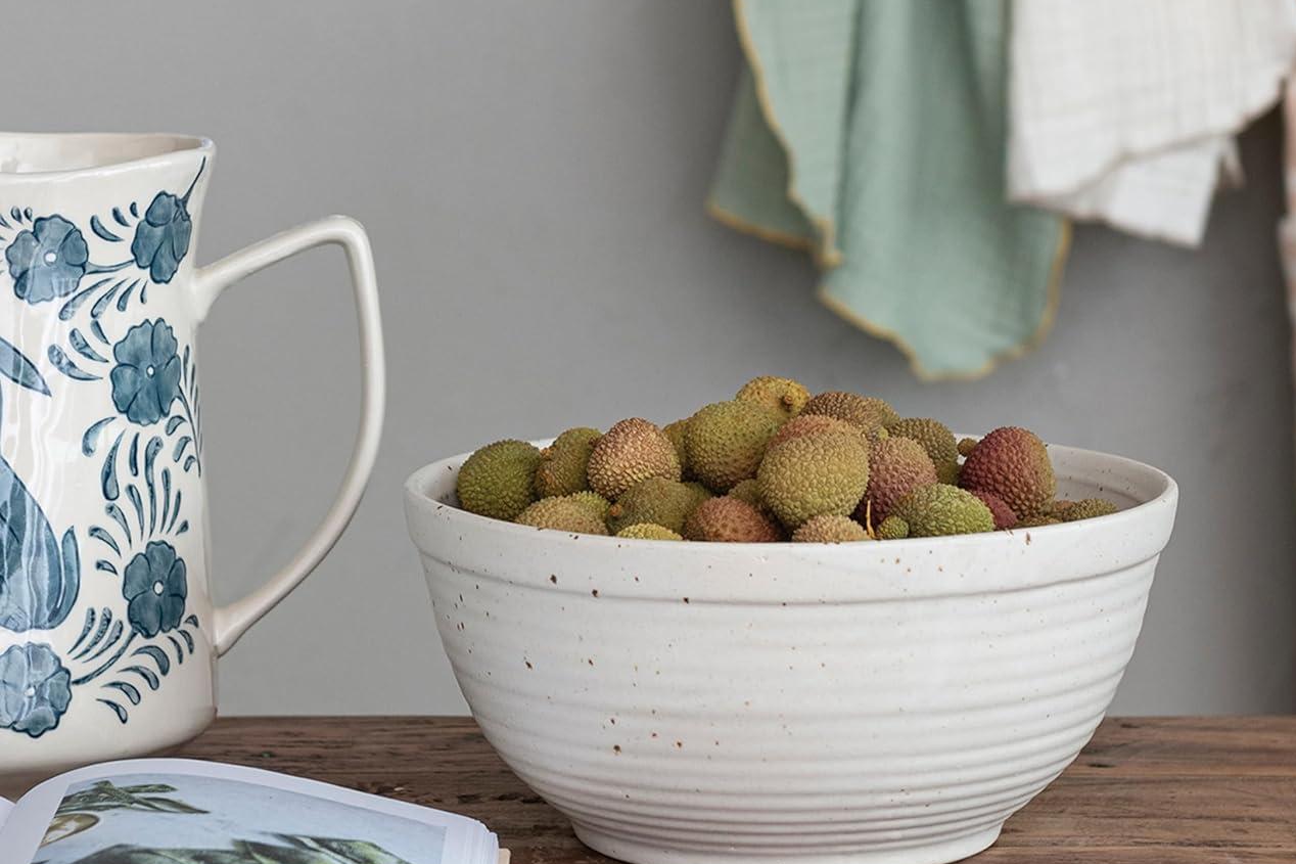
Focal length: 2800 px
Could you tell me how long the pile of lychees at pixel x=772, y=476 is in the real world? 22.6 cm
From the image, estimate how long the bowl rim at pixel x=1043, y=544 really is. 25.5 cm
What is the longest dimension of the pitcher handle at pixel x=370, y=398? 17.5 cm
i need the depth for the white ceramic bowl at pixel x=791, y=674 90.8 cm
